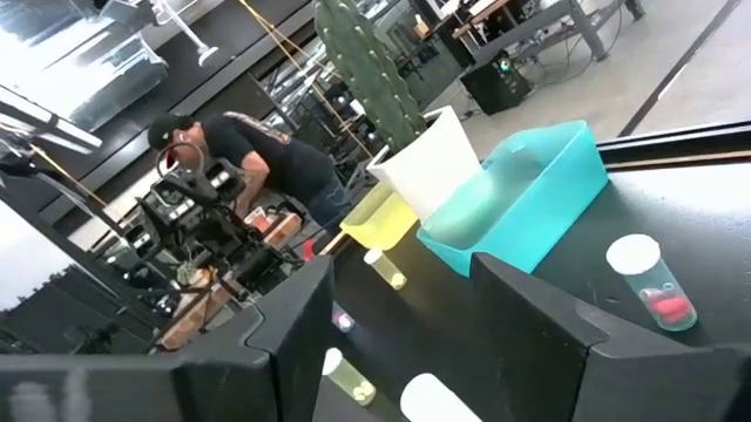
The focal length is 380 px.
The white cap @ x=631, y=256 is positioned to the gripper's right.
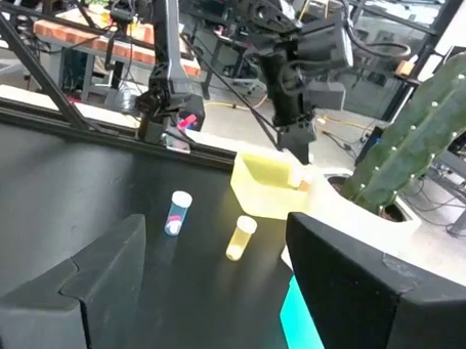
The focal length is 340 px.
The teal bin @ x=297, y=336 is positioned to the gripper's right.
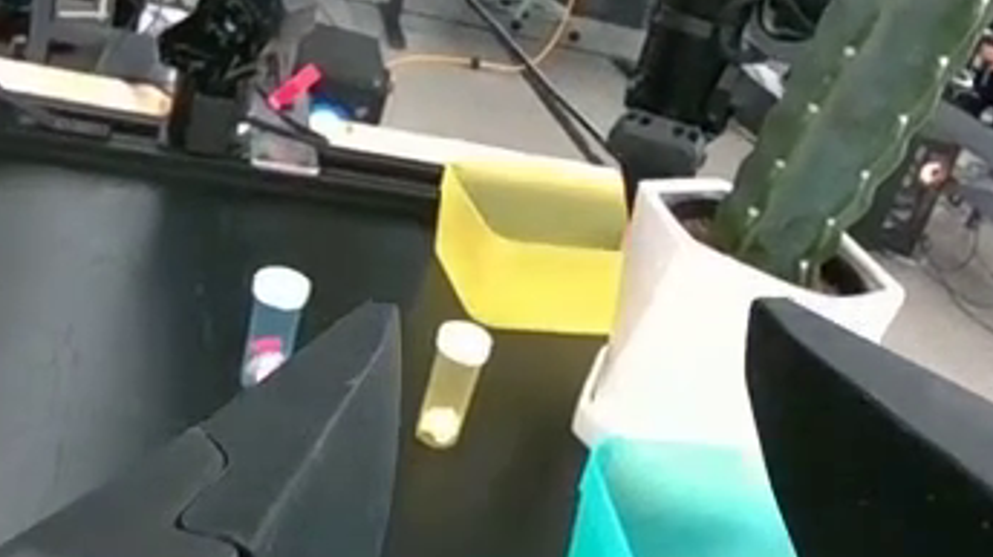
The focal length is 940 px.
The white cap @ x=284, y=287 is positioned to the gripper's left.
